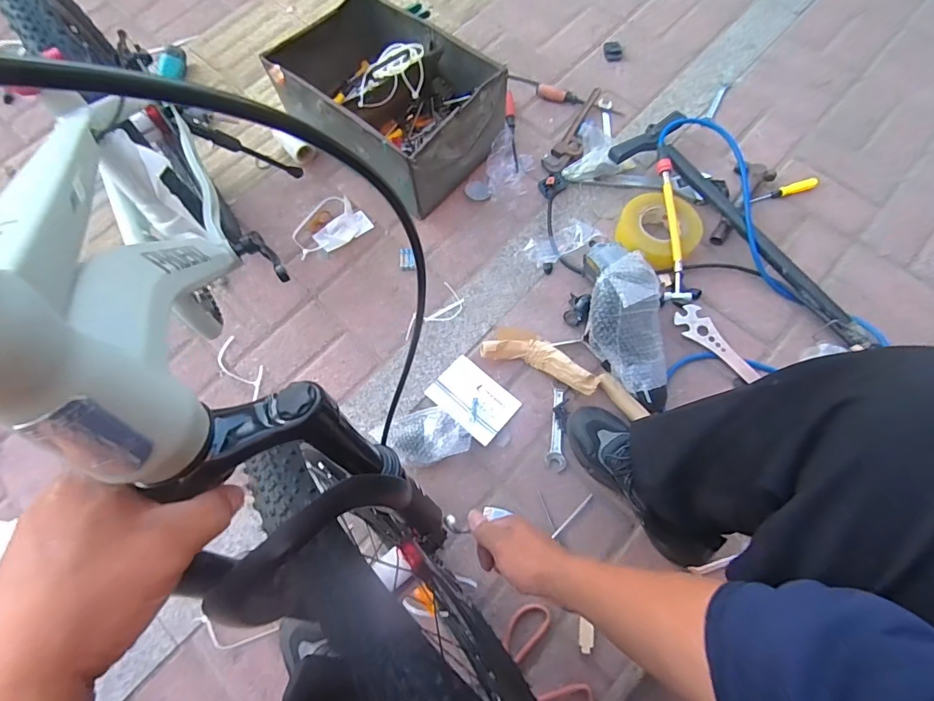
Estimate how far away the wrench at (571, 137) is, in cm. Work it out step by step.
Edge pixels: (601, 91), (543, 169)
Actual span parallel to the image plane ~ 20.7 cm
Span in the image = sqrt((601 - 543)**2 + (169 - 91)**2) = 97 px
Focal length ~ 450 px
Depth = focal length * actual span / span in the image = 450 * 20.7 / 97 = 96.0 cm
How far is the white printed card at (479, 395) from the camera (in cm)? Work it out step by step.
Edge pixels: (443, 372), (504, 426)
Actual span parallel to the image plane ~ 14.3 cm
Span in the image = sqrt((504 - 443)**2 + (426 - 372)**2) = 81 px
Depth = focal length * actual span / span in the image = 450 * 14.3 / 81 = 79.4 cm
